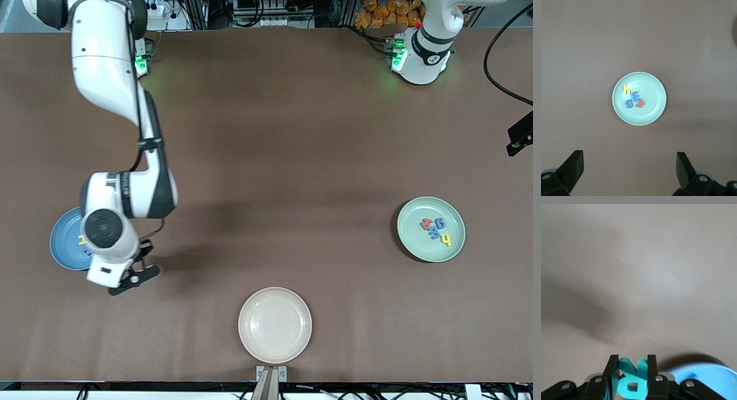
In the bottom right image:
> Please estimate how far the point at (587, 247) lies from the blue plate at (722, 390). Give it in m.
0.297
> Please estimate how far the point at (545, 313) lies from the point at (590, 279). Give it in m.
0.067
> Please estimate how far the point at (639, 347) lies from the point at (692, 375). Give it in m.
0.097
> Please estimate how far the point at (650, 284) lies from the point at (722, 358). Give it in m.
0.171
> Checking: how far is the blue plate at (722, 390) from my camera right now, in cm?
28.9
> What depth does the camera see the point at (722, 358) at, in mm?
282
